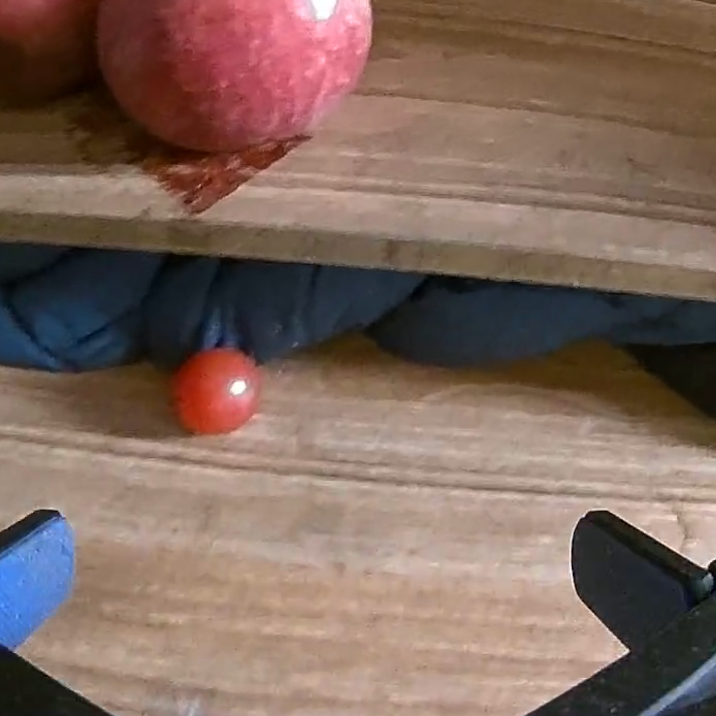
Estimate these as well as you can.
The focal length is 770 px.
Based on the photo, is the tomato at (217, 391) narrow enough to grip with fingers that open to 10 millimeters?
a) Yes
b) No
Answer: b
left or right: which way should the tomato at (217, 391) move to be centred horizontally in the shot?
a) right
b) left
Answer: a
